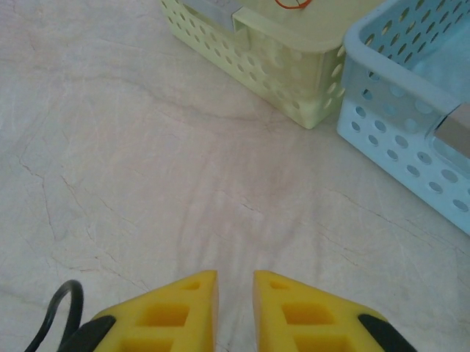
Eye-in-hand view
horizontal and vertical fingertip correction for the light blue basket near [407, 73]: 0.077 m right and 0.057 m up
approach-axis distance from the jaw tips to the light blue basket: 0.068 m
